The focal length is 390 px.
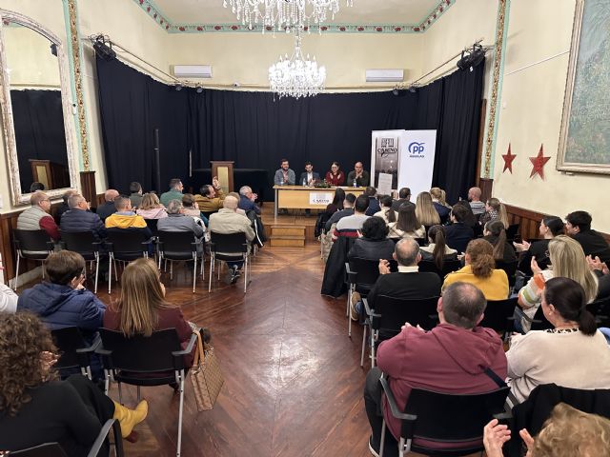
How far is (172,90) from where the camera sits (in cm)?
1070

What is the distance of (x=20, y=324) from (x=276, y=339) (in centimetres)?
256

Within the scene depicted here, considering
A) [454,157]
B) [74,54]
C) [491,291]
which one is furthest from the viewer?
[454,157]

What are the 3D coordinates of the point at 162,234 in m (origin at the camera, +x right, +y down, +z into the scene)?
(-1.75, 0.08, 4.81)

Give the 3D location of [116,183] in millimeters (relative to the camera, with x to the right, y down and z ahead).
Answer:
(-3589, -863, 7465)

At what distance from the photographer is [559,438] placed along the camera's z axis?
0.95 metres

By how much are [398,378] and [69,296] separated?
1917 millimetres

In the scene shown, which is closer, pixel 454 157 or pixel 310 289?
pixel 310 289

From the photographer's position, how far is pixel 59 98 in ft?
19.9

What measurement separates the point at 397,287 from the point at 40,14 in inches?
242

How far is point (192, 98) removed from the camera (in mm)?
11141

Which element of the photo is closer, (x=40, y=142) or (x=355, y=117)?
(x=40, y=142)

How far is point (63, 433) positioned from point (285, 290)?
3.69m

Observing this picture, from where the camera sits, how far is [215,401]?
8.57 ft

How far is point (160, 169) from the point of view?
32.0ft

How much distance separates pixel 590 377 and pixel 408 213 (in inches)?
105

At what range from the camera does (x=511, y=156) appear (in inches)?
247

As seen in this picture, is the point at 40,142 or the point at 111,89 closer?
the point at 40,142

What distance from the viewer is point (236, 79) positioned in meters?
11.0

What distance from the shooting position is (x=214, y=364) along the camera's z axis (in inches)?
97.6

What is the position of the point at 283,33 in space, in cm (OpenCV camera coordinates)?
(-58, -531, 1067)

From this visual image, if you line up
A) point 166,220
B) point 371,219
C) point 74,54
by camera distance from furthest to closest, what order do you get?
point 74,54, point 166,220, point 371,219

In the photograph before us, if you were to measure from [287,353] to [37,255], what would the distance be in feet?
11.1
